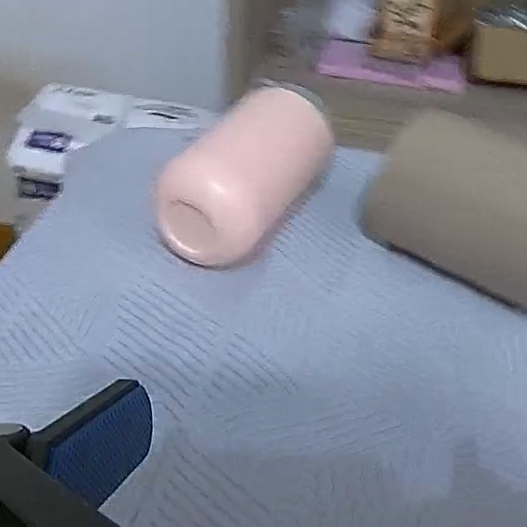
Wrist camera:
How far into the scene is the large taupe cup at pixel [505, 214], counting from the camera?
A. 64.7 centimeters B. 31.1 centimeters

B

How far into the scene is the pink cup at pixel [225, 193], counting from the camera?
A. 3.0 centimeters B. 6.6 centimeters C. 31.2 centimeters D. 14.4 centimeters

C

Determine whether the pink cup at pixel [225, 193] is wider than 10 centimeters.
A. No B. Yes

A

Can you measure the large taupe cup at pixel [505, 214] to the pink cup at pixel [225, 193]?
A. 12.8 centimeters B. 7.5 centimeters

A

